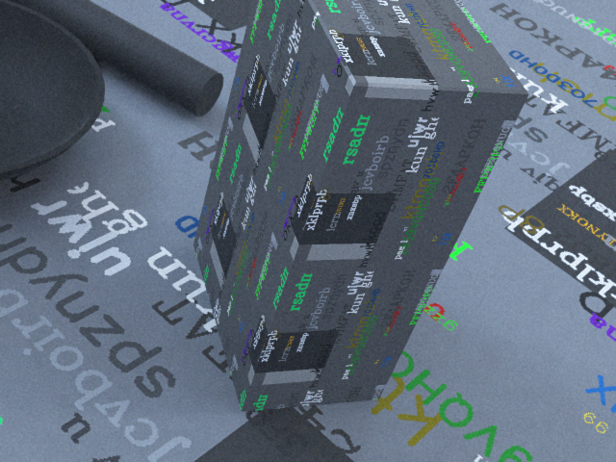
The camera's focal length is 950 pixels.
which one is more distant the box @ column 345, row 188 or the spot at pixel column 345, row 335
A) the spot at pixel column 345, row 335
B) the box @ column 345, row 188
A
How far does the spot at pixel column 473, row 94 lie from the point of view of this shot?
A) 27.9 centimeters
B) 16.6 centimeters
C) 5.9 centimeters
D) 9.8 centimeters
A
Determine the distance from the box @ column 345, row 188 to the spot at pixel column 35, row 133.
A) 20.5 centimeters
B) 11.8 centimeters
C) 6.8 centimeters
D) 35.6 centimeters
A
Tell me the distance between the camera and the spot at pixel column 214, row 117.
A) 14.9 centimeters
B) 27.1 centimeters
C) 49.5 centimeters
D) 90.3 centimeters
C
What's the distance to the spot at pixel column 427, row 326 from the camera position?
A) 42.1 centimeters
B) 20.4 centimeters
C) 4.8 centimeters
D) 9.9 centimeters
A
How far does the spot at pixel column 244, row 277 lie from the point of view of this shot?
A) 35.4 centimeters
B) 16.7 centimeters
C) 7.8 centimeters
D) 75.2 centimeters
A
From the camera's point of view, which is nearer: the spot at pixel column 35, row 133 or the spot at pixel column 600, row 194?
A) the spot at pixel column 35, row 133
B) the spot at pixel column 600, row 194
A
